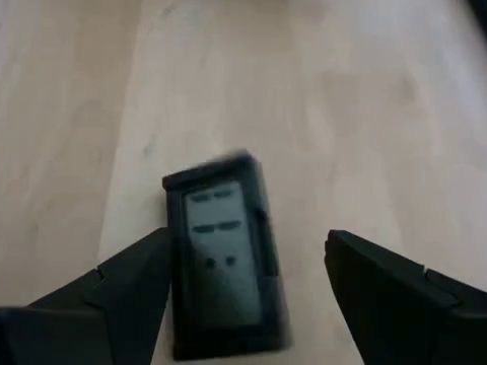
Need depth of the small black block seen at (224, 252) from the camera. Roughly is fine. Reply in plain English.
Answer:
In this image, the depth of the small black block seen at (224, 252) is roughly 109mm.
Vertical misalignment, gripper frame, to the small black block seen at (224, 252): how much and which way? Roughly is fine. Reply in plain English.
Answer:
In the end effector's frame, the small black block seen at (224, 252)'s up/down displacement from the approach line is 4mm down.
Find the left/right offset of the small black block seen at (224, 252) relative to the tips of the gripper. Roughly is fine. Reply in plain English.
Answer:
The arm's lateral step to align the jaws with the small black block seen at (224, 252) is 8mm to the left.
